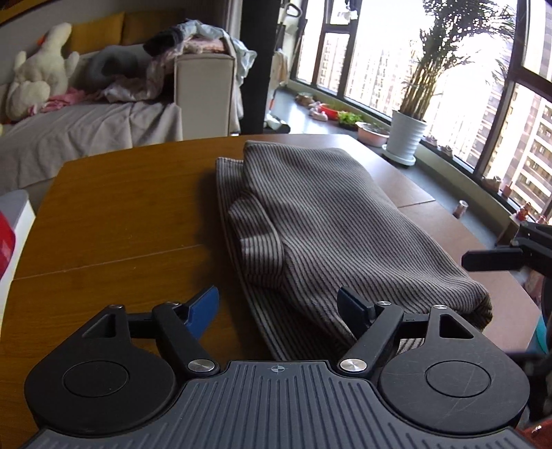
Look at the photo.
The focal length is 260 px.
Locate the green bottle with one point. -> can't see any green bottle
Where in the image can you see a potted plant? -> (409, 136)
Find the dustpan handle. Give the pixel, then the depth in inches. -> not in frame
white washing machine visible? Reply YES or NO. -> NO
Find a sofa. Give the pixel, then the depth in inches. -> (86, 124), 29.2 inches
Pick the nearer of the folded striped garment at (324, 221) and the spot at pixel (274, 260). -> spot at pixel (274, 260)
